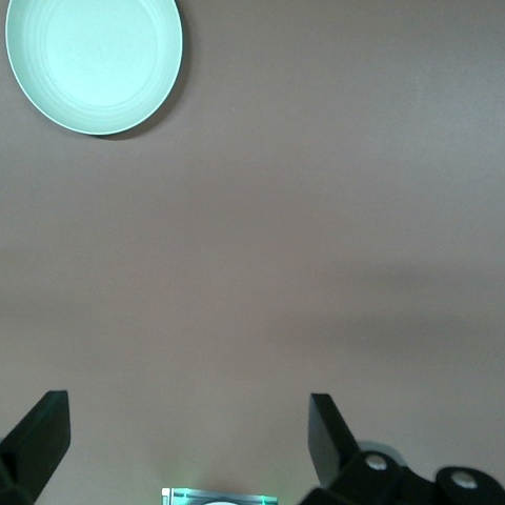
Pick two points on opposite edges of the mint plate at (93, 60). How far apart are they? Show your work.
Actual size: about 21.8 cm
Edges: (12, 67), (180, 67)
Size in the image = 180 - 12 = 168 px
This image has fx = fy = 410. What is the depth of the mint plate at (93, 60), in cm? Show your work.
Depth = focal length * actual size / size in the image = 410 * 21.8 / 168 = 53.2 cm
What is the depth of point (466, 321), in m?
0.582
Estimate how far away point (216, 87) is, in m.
0.538
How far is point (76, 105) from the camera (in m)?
0.546
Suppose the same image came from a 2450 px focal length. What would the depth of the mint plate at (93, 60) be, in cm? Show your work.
Depth = focal length * actual size / size in the image = 2450 * 21.8 / 168 = 317.9 cm
